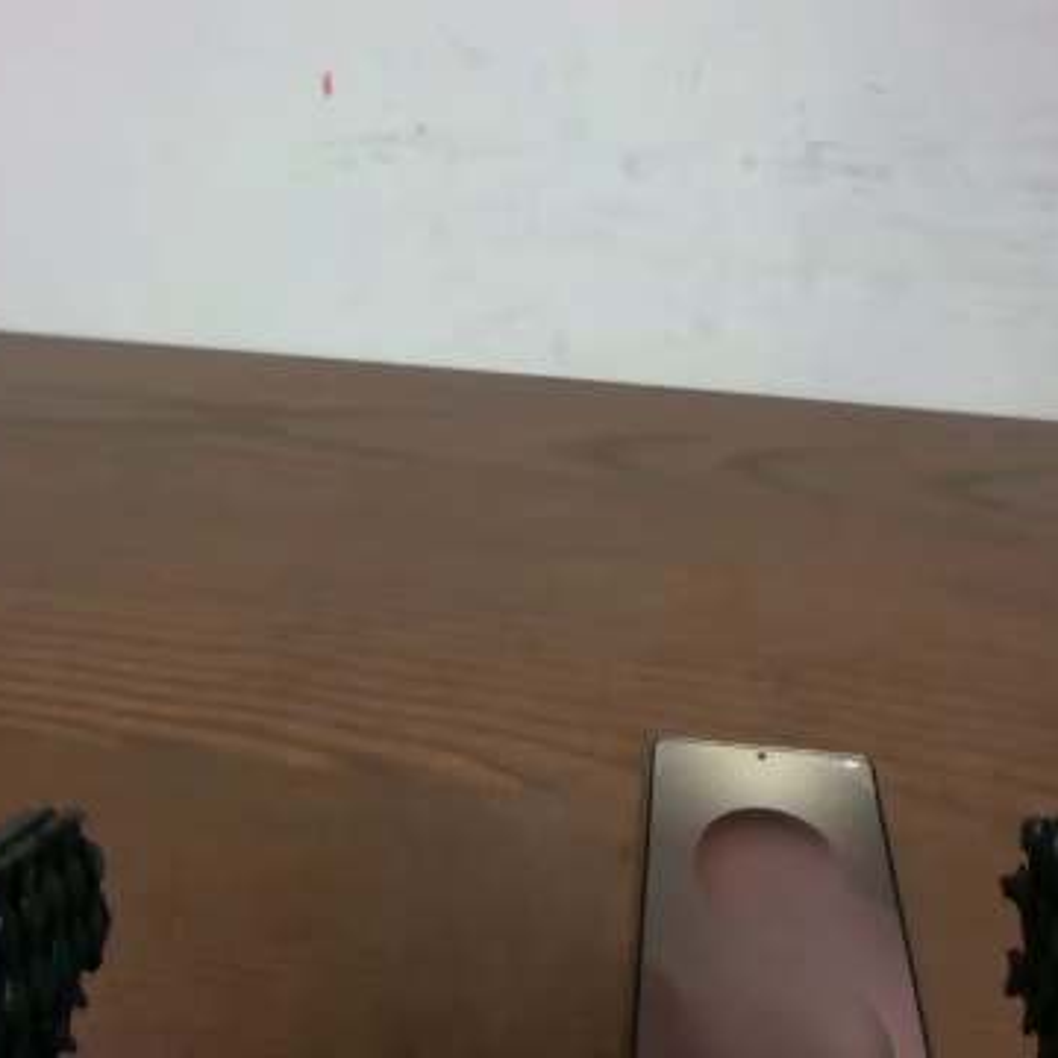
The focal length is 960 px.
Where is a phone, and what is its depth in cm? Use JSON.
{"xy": [777, 974], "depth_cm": 27.0}
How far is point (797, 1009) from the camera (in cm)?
26.1
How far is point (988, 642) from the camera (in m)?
0.409
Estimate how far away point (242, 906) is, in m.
0.278
